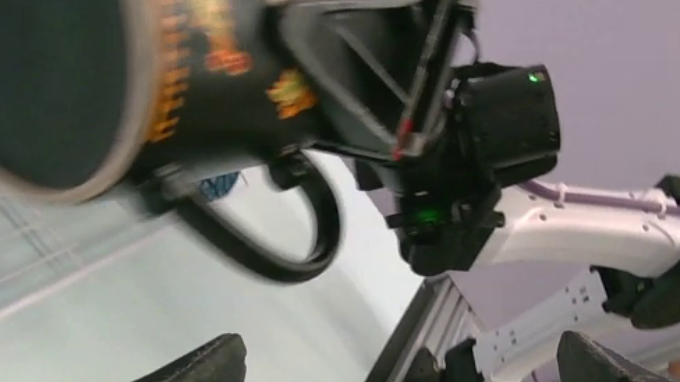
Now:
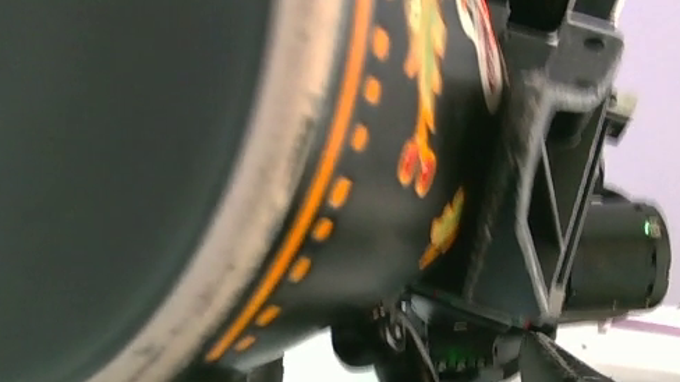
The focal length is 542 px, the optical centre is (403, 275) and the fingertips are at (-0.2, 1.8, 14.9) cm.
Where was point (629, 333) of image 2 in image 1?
[585, 207]
